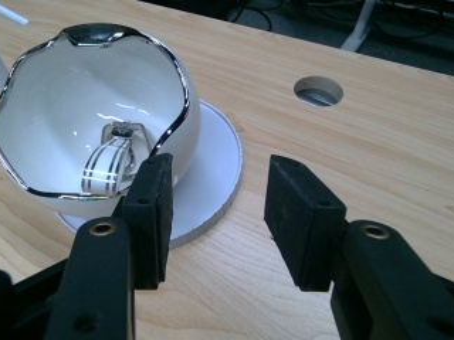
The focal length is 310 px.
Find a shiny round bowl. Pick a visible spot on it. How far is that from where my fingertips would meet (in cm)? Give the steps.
Where the fingertips would meet: pixel (219, 187), depth ≈ 11.2 cm
Shiny round bowl: pixel (97, 109), depth ≈ 26.0 cm
Forward = object depth - fingertip depth = 26.0 - 11.2 = 14.8 cm
Right of the fingertips ≈ -9.2 cm
Down from the fingertips ≈ -5.7 cm
Straight-line distance = √(forward² + right² + down²) = √(14.8² + (-9.2)² + (-5.7)²) = 18.3 cm
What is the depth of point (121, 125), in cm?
24.7
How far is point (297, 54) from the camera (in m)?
0.364
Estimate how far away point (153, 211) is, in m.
0.075
